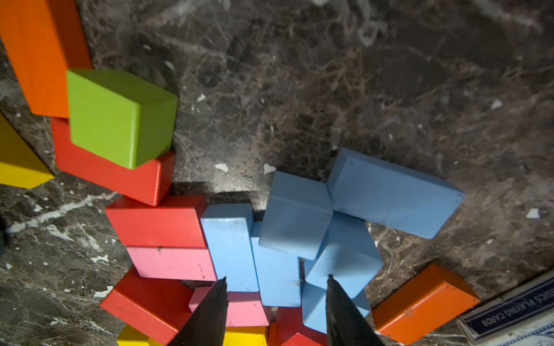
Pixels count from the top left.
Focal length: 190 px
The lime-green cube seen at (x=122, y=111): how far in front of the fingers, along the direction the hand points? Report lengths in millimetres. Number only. 18
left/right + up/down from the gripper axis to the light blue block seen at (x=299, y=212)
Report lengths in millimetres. 11 right and 35 up
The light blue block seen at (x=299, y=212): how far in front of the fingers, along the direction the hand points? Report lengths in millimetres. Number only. 11
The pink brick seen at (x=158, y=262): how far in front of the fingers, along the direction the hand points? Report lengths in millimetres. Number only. 34
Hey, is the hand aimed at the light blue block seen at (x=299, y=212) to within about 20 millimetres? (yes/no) no
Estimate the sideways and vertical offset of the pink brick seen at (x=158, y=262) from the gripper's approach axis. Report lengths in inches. 3.2 left and 0.9 down
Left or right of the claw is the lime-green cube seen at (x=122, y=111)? left
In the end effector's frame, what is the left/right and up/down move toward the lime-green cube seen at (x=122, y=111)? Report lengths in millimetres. 62 left and 75 up
